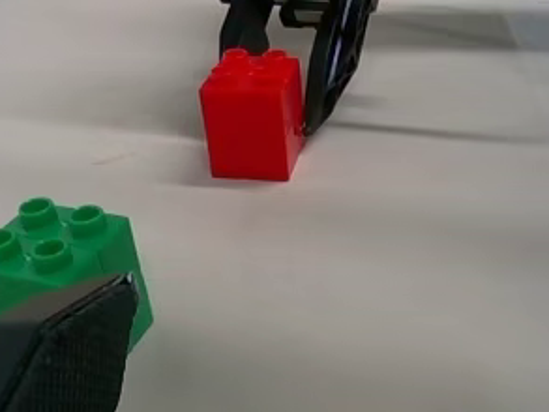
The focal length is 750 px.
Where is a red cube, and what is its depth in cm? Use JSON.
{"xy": [250, 96], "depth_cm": 25.8}
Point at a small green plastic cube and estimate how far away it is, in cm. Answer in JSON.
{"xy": [55, 246], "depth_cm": 18.3}
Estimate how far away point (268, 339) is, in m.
0.206
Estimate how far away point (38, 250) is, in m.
0.181
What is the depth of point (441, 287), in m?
0.222
